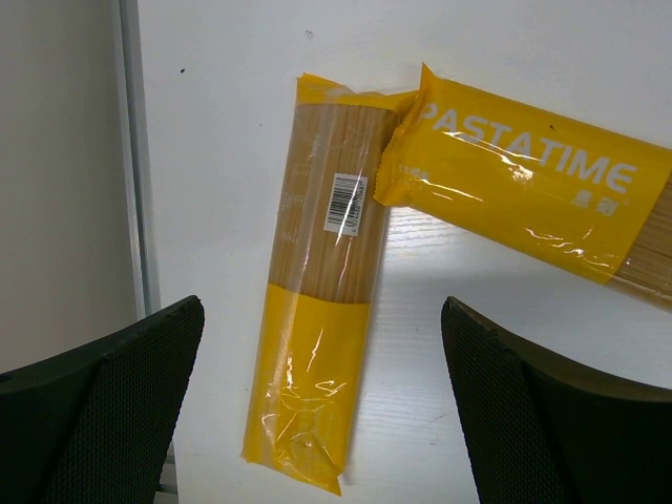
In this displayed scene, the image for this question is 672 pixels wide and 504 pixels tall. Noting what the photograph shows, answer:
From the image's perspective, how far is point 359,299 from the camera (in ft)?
0.920

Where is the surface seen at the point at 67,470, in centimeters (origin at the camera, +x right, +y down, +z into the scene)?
(-4.9, 3.9, 7.5)

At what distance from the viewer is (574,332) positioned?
261 millimetres

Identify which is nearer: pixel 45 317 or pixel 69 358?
pixel 69 358

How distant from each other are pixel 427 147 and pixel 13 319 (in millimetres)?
327

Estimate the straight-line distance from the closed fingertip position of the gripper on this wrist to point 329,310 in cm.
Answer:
13.1

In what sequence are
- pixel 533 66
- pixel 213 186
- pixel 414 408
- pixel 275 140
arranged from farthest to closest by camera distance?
pixel 213 186, pixel 275 140, pixel 414 408, pixel 533 66

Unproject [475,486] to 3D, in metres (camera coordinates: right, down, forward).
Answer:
(0.098, 0.162, 0.287)

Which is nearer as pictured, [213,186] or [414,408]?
[414,408]

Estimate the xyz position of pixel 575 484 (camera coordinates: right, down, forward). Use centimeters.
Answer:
(4.0, 3.8, 6.8)

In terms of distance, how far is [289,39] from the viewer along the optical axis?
31.2cm

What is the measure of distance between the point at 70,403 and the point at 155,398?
0.120 feet

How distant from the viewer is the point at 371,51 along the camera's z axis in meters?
0.293

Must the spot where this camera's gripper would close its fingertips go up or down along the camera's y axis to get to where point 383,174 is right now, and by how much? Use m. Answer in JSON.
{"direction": "up", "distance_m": 0.070}

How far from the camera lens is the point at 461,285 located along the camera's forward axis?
0.923 ft

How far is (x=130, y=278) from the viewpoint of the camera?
0.408m

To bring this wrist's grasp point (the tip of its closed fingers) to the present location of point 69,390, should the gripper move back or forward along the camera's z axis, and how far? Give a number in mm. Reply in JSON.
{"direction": "back", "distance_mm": 75}

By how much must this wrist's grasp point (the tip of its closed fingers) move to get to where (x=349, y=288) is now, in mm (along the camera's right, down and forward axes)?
(15, 5, 128)

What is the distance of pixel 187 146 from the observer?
0.347 meters

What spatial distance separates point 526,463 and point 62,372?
9.3 cm

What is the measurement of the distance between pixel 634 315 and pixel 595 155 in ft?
0.333

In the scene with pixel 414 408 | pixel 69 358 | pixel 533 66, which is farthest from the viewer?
pixel 414 408

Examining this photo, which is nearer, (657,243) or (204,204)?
(657,243)

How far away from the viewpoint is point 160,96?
35.3cm

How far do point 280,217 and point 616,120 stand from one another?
0.223 meters

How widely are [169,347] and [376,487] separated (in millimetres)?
254

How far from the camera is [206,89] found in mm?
337
